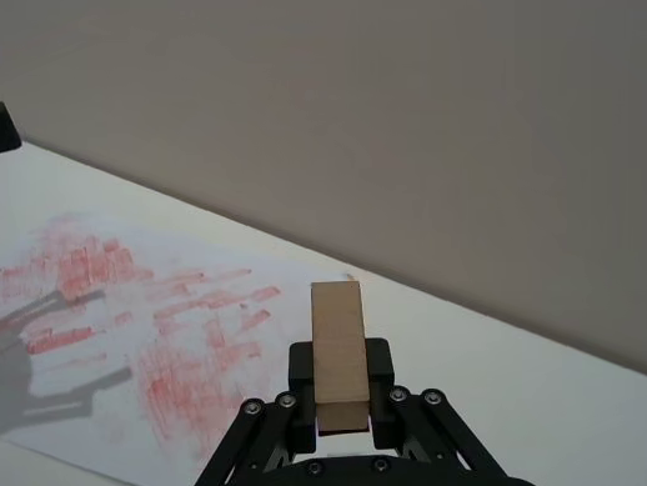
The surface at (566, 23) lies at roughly 24.8 cm from the camera.
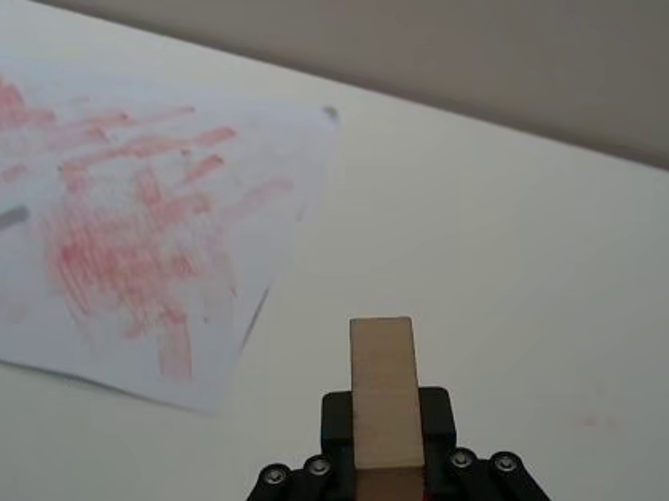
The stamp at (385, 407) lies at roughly 16.4 cm from the camera.
